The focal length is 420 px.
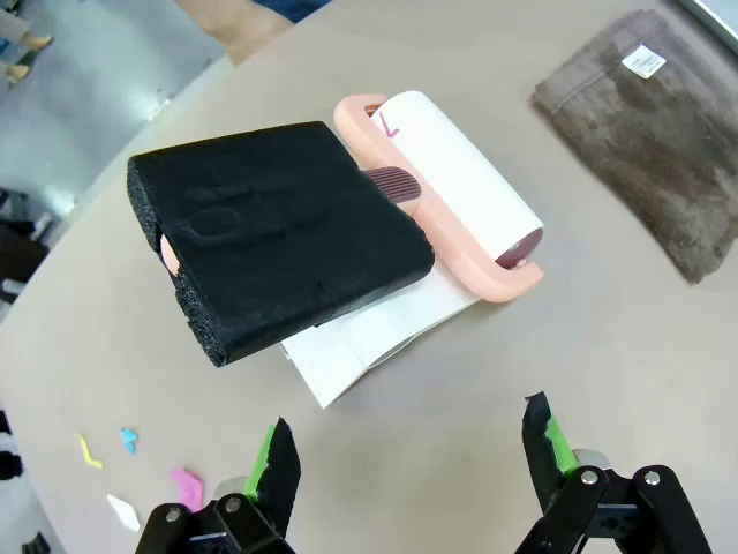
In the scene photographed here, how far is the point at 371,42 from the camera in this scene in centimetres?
28.2

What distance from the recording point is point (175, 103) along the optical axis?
137.6 centimetres

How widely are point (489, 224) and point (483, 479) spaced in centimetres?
14.5

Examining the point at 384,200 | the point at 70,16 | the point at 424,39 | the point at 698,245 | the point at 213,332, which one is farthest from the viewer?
the point at 70,16

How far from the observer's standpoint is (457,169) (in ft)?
0.633

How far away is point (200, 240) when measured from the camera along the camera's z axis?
120 millimetres

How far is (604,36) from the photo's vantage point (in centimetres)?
24.4

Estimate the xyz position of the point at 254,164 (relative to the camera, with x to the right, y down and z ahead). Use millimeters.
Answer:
(-42, -43, 144)

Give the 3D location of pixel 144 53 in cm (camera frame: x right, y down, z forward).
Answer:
(-87.7, -89.7, 129.6)

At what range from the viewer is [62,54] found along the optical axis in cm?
115.0

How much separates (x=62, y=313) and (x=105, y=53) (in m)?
1.524

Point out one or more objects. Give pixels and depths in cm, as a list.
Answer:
- black foam block (283, 260): 12.7 cm
- brown cloth (657, 151): 21.8 cm
- pink-handled lint roller (461, 191): 19.0 cm

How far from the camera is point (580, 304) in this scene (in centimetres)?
22.5

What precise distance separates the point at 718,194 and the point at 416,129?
0.208 m

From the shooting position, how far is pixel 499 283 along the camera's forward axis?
180 millimetres

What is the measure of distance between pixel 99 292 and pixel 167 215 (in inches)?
9.10

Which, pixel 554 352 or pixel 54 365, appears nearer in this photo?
pixel 554 352

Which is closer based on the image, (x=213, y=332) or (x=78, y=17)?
(x=213, y=332)
